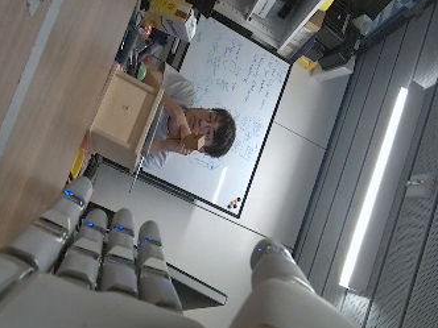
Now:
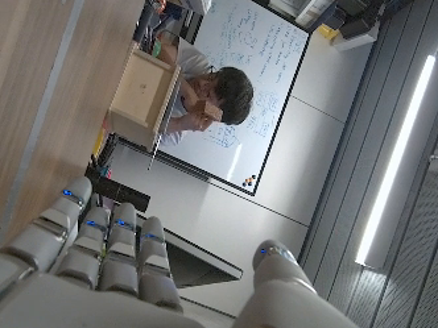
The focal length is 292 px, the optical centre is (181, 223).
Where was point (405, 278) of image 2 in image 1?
[388, 302]
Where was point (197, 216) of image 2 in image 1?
[181, 238]
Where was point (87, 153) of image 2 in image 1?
[64, 173]
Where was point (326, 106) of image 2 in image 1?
[308, 132]
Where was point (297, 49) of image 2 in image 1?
[279, 78]
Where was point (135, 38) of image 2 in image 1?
[118, 60]
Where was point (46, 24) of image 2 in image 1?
[11, 35]
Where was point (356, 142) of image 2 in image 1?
[337, 168]
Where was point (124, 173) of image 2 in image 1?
[106, 194]
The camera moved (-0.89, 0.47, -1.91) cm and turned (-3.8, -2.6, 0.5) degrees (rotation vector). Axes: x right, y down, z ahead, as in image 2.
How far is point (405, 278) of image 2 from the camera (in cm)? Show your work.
In image 1: (388, 302)
Lens distortion: small, but non-square pixels can throw off triangulation
Depth ≈ 157.5 cm
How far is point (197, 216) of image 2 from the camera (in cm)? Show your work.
In image 1: (181, 238)
Lens distortion: small
Corrected for the turn = (181, 238) rotated by (3.8, 2.6, -0.5) degrees = (194, 219)
Disparity in x = 194 - 197 = -3 px, too small to triangulate
Depth ≈ 234.4 cm
